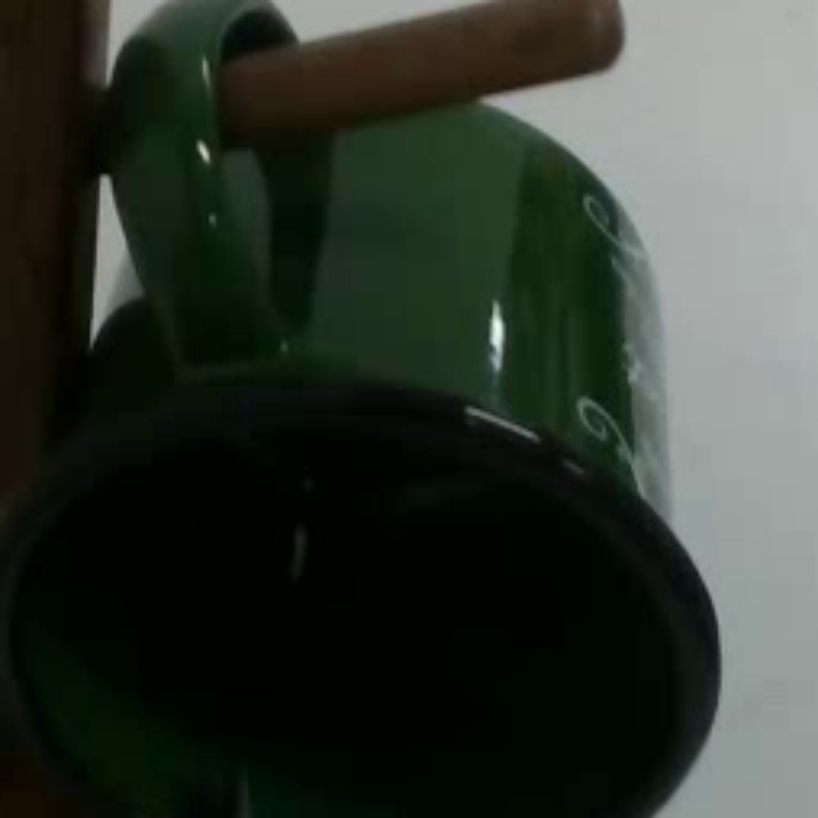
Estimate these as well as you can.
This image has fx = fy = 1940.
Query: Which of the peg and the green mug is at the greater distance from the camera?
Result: the green mug
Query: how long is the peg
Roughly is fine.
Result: 4 cm
